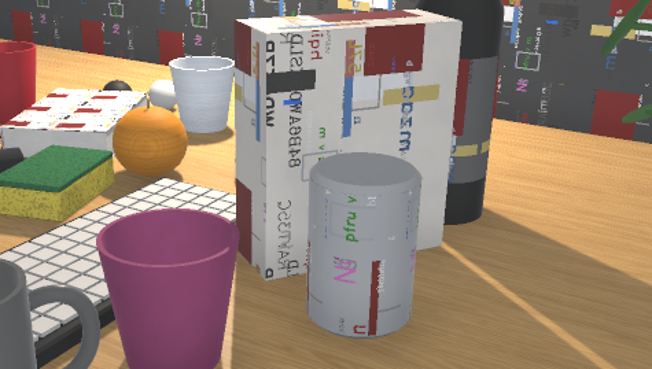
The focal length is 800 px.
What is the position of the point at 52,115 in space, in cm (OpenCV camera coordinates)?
(-30.6, -7.7, 89.2)

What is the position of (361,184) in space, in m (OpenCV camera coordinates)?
(0.022, 0.000, 0.502)

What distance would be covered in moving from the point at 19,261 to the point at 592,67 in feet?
2.294

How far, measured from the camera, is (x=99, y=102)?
3.119 ft

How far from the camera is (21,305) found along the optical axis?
399 mm

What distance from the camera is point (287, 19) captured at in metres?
0.599

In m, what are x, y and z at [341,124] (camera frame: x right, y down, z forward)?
(0.011, -0.045, 0.594)

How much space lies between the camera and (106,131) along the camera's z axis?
0.845 meters

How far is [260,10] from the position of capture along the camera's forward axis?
1.180m

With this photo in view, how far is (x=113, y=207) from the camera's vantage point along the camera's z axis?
69.3 centimetres

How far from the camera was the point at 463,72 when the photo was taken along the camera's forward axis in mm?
674

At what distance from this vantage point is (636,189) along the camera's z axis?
0.822 meters

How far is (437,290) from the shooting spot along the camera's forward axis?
1.992ft
